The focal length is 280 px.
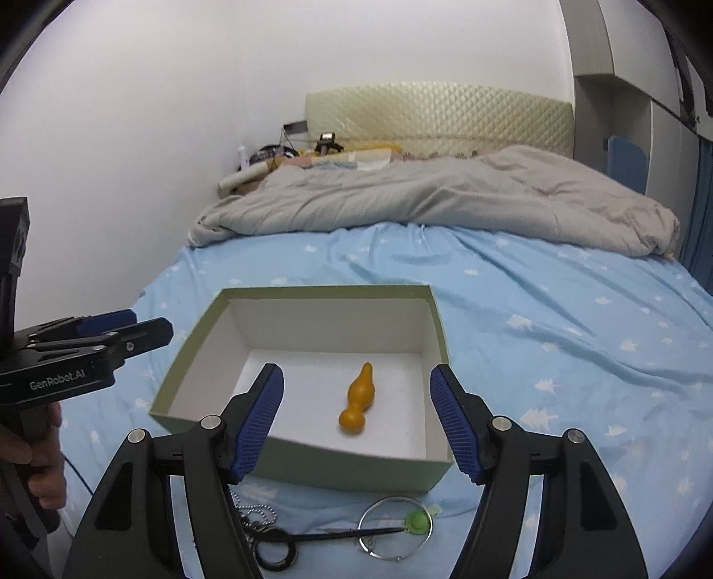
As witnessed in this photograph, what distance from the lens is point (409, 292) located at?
0.27 m

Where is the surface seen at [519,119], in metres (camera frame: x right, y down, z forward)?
(0.980, -1.048, 1.140)

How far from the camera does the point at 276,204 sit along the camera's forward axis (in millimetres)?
715

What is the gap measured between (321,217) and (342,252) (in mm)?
148

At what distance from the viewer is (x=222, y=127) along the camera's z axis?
1276 millimetres

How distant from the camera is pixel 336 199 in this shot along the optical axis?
2.133 feet

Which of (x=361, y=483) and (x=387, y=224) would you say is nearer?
(x=361, y=483)

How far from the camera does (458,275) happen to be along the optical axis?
1.466 feet

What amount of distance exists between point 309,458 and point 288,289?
6.99 inches

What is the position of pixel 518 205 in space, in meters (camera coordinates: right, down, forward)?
(0.391, -0.218, 0.540)

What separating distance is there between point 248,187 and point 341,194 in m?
1.02

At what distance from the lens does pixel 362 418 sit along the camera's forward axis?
25.4 centimetres

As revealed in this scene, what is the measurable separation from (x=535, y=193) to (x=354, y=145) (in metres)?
1.11

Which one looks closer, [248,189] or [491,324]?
[491,324]

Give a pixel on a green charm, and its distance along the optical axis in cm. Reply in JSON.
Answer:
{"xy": [418, 523], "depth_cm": 16.6}

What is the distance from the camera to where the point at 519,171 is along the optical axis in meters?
0.83

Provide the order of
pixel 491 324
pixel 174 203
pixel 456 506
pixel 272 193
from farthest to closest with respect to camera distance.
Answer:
pixel 174 203
pixel 272 193
pixel 491 324
pixel 456 506

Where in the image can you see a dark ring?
[274,550]

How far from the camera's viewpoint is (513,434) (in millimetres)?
64

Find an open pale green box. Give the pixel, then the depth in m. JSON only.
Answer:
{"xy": [312, 468], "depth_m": 0.170}
